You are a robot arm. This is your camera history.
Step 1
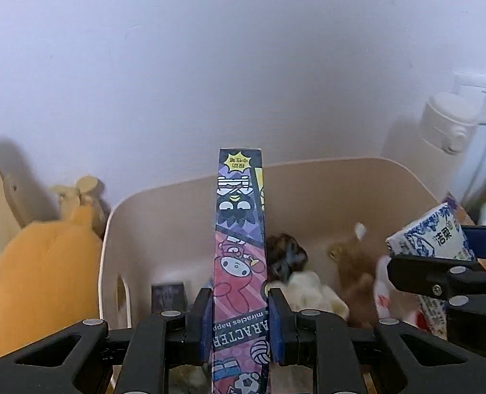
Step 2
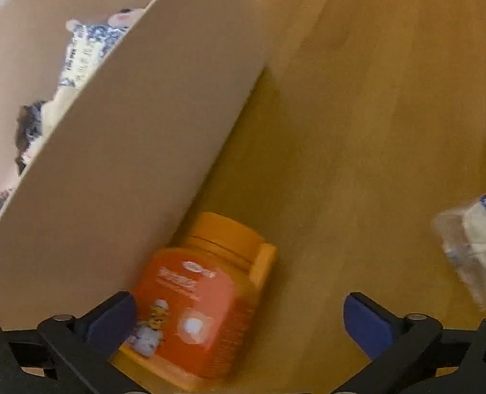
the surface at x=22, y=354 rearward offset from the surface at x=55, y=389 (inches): 0.9
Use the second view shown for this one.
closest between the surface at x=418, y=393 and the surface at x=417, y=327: surface at x=418, y=393
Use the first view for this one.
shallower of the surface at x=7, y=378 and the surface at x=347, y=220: surface at x=7, y=378
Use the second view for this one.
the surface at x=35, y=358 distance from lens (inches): 3.2
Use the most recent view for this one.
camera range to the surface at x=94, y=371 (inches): 2.7
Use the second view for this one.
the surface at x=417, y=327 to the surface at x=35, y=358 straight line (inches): 4.3
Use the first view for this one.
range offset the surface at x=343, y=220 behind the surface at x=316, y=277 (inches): 2.2
